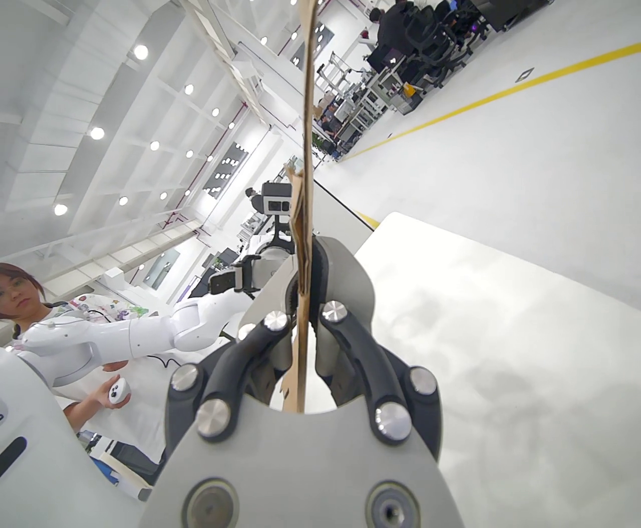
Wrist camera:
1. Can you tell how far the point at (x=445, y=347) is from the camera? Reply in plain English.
The point at (x=445, y=347) appears at a camera distance of 308mm.
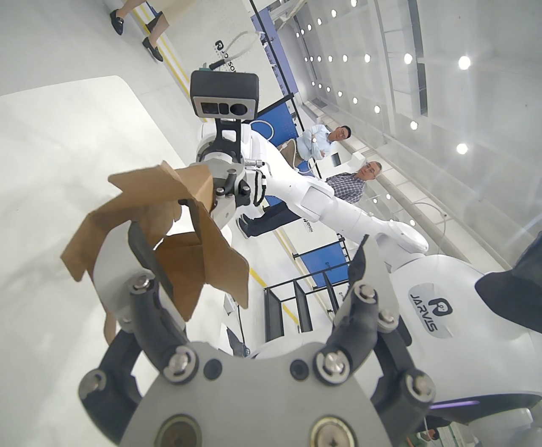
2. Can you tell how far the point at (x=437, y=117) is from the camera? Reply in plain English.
The point at (x=437, y=117) appears at a camera distance of 3283mm.
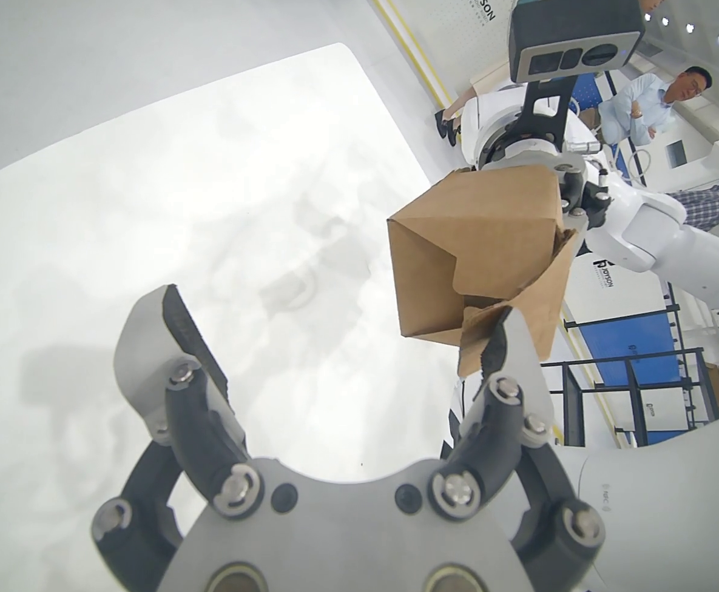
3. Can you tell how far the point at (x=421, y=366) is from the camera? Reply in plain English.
The point at (x=421, y=366) appears at a camera distance of 490mm.
